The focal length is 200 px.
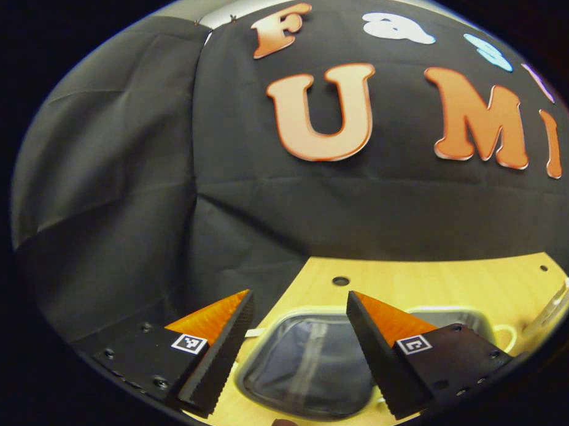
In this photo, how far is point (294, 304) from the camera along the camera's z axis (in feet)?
1.502

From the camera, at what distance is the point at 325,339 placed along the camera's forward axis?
0.988 ft

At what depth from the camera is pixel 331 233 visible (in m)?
0.630

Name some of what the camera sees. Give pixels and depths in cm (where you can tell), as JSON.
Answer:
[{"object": "small suitcase", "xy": [308, 364]}, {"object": "wooden table", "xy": [449, 285], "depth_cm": 40.9}]

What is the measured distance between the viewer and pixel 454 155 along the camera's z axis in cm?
37.0

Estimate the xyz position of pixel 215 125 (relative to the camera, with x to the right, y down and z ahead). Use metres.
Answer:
(-0.246, -0.345, 0.594)

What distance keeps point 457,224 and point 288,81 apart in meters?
0.737

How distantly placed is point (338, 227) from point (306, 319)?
0.349 m

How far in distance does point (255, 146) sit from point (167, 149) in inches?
12.03

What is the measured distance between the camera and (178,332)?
7.0 cm

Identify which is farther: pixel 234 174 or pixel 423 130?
pixel 234 174

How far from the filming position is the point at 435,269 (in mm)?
504

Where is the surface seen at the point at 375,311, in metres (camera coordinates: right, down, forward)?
(0.058, 0.073, 0.102)

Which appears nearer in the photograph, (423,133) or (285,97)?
(423,133)

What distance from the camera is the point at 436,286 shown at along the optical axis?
42.6cm

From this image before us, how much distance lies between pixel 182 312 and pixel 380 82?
3.465 ft

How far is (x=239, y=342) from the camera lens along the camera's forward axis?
9.5 cm

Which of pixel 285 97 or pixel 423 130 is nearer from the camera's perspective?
pixel 423 130
